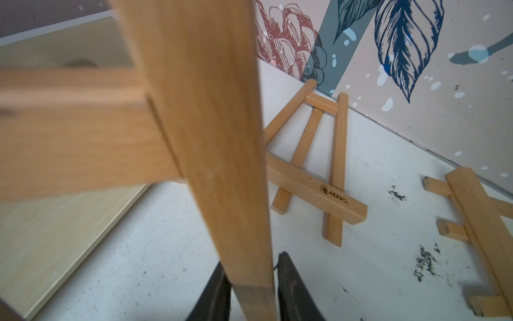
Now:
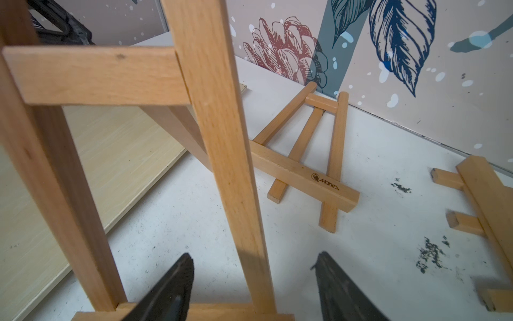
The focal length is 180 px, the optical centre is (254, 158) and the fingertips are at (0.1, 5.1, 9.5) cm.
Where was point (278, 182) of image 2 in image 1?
[282, 191]
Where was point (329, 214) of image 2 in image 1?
[334, 226]
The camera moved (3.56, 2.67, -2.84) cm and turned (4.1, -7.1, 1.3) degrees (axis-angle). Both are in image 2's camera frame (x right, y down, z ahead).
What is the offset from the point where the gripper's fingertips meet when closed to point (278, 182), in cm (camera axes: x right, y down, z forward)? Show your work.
Match in image 1: (282, 191)
Lens distortion: small
Without the rotation = (282, 191) rotated by (-4.1, 7.1, -1.3) degrees = (307, 205)
Shift in x = 307 - 278 = 29 px
Pixels from centre = 307 - 254 = 53 px
Depth = (focal length · move right - pixels from centre · move ahead) / shift = (180 · 3.56 - 53 · (-2.84)) / 29 = (640.8 - (-150.52)) / 29 = 791.32 / 29 = 27.3 cm
Right of the camera ≈ 3.5 cm
Down from the camera ≈ 3.3 cm
From the fingertips = (right, down, depth) - fingertips = (3.5, 3.3, 27.3) - (0.1, 5.1, 9.5) = (3.4, -1.8, 17.8) cm
Would closing now pinch that exact spot? no
